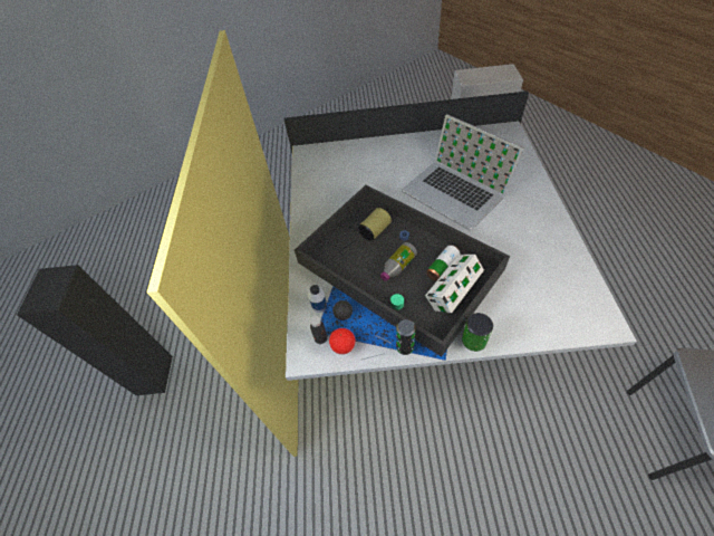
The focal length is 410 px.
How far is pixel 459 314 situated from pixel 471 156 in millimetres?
664

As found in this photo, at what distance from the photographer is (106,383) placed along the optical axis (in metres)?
2.27

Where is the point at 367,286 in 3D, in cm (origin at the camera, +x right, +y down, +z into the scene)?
(3.6, 6.2, 138.3)

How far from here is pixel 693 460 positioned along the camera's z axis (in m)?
1.54

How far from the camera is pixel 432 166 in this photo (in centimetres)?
170.8

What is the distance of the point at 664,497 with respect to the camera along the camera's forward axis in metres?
1.76

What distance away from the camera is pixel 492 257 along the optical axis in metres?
1.37

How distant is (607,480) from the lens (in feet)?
5.95

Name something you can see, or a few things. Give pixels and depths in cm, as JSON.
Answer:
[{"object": "can", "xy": [476, 332], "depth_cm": 113.9}, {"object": "bottle", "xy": [398, 260], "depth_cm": 136.5}, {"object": "box", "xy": [454, 283], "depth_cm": 125.8}]

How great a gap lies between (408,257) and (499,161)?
1.717 feet

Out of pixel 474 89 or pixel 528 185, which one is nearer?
pixel 528 185

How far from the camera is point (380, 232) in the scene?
1521 mm

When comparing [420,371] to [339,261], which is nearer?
[339,261]

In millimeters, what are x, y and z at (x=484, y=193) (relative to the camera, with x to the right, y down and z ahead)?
(499, -290, 1593)

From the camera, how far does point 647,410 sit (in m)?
1.98

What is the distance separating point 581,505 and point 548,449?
0.790 ft

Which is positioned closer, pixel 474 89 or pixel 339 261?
pixel 339 261

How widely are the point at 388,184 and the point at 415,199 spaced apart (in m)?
0.14
